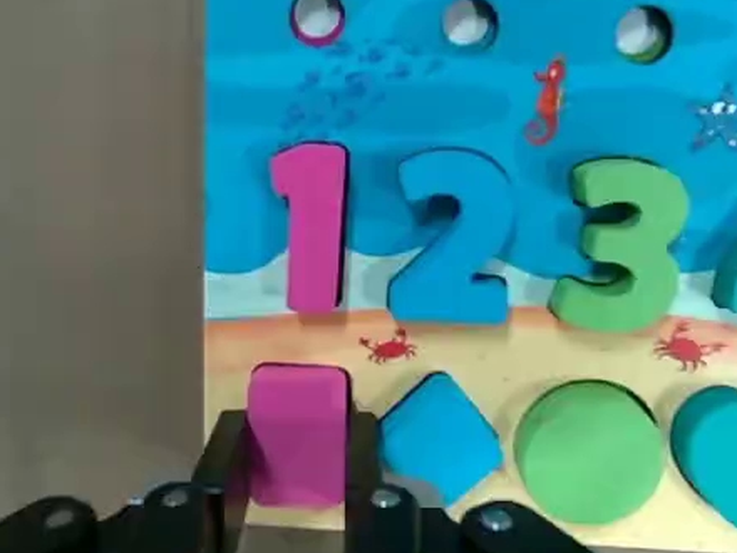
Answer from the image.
(1) Could you work out the distance between the pink block near x=300, y=403 and the toy board near x=538, y=74? Round it.
Solution: Approx. 9cm
(2) Jaw opening for the green circle near x=587, y=439? Round it.
Solution: Approx. 3cm
